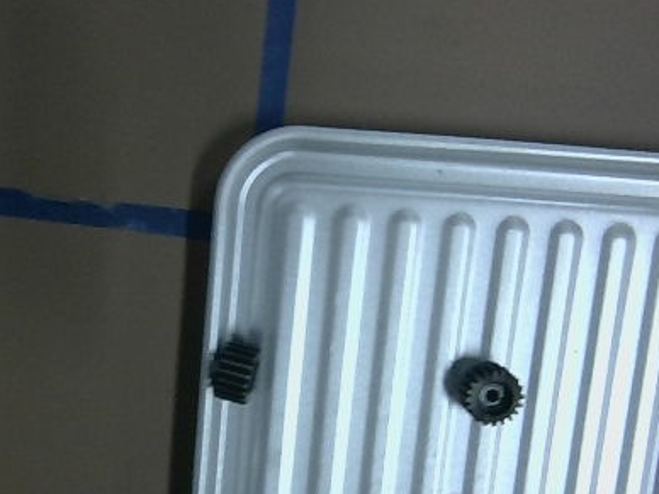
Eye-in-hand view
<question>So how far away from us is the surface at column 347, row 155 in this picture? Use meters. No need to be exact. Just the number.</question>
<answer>0.28</answer>
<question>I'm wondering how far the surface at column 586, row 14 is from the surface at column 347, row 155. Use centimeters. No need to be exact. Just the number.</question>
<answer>10</answer>
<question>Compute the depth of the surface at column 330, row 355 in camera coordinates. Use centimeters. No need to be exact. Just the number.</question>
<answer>29</answer>
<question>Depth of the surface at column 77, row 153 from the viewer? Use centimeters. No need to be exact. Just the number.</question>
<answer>28</answer>
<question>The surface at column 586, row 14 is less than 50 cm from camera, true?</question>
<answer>Yes.</answer>
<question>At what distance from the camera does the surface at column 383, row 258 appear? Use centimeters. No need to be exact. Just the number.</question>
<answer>29</answer>
